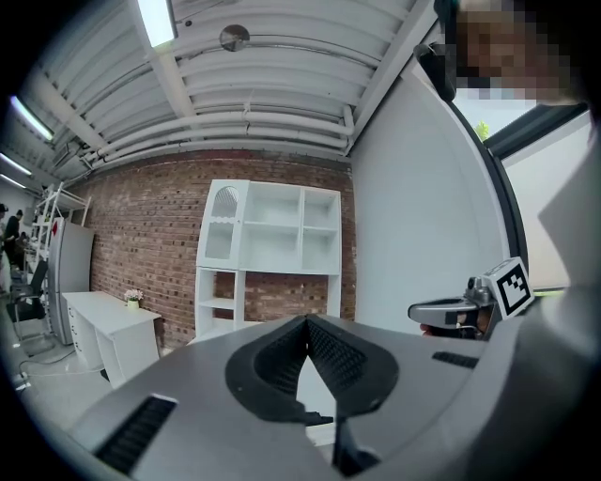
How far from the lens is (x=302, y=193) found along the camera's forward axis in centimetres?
102.5

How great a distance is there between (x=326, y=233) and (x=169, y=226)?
1.488 m

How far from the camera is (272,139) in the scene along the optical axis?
1270mm

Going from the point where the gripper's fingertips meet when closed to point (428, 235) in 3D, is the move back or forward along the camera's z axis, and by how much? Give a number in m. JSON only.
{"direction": "forward", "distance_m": 0.525}

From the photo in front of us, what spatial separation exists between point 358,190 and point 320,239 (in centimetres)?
69.0

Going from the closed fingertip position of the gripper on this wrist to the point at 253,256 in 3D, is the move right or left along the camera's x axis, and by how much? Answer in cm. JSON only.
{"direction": "left", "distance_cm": 39.2}

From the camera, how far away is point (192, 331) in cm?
96.9

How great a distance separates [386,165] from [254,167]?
1.228m

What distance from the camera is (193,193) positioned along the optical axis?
1.193 m

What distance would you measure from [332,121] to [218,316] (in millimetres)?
2292

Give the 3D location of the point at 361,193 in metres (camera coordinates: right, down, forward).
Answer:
(0.607, -0.467, 1.334)

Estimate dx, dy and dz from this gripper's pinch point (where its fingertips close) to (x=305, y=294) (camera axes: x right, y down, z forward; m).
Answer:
(0.034, 0.422, 1.084)

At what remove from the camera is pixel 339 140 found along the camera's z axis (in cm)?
119.9

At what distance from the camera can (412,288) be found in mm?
703

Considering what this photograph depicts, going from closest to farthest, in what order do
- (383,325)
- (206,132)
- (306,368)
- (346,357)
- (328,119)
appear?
(346,357), (306,368), (383,325), (206,132), (328,119)

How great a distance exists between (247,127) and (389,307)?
1.920m

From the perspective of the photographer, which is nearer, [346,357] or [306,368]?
[346,357]

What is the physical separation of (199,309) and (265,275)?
56.6 cm

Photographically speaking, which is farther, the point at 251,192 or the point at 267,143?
the point at 267,143

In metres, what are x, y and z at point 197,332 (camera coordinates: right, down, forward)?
(-0.694, 0.620, 0.732)

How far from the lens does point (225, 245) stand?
0.870 meters

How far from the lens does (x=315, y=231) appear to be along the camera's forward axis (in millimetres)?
1057

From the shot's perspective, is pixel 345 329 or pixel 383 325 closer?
pixel 345 329

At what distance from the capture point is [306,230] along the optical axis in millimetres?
1048

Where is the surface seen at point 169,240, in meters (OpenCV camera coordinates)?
(-1.261, -0.002, 1.079)

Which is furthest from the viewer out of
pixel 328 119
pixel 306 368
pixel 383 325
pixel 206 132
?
pixel 328 119

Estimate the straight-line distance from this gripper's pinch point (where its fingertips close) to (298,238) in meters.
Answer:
0.866
